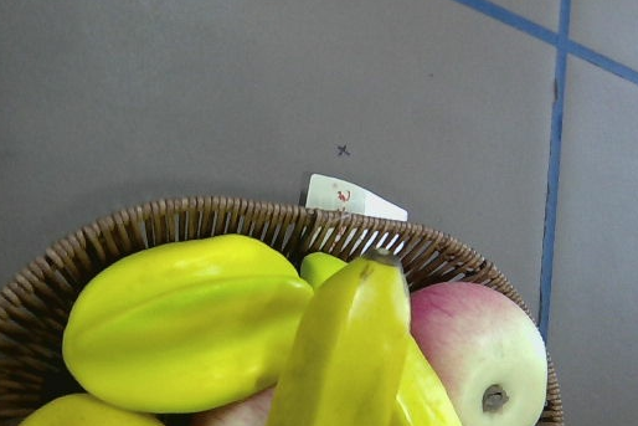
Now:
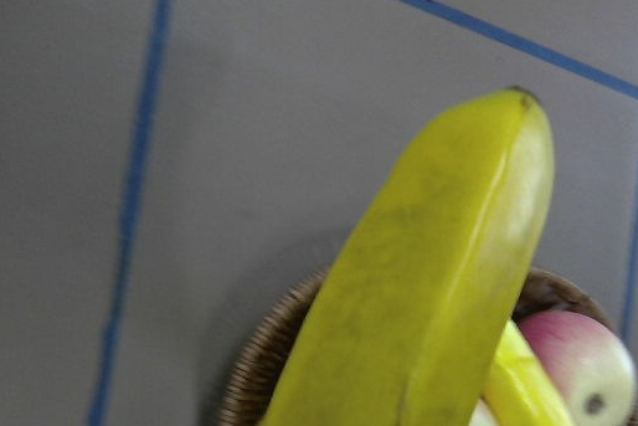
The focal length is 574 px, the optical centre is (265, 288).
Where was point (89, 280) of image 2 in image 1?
out of view
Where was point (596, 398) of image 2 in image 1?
[495, 389]
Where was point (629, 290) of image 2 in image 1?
[547, 264]
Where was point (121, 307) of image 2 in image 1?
out of view
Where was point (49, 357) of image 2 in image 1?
out of view
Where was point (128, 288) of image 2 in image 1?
out of view
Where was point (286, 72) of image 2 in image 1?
out of view
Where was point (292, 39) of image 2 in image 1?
out of view
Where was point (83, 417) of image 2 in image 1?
out of view
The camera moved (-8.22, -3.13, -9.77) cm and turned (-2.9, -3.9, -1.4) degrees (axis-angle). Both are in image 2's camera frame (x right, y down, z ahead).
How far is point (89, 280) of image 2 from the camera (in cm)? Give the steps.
Match in image 1: out of view, so can't triangulate
Depth ≈ 32.8 cm
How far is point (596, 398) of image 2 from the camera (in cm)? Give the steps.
Match in image 1: (495, 389)
Lens distortion: small
Without the rotation = (495, 389) rotated by (2.9, 3.9, 1.4) degrees = (537, 368)
Disparity in x = 537 - 596 = -59 px
Pixels from centre = 537 - 265 = 272 px
Depth = (focal length × move right - pixels from centre × move ahead) / disparity = (574 × (-8.22) - 272 × (-9.77)) / (-59) = (-4718.28 - (-2657.44)) / (-59) = -2060.84 / (-59) = 34.9 cm
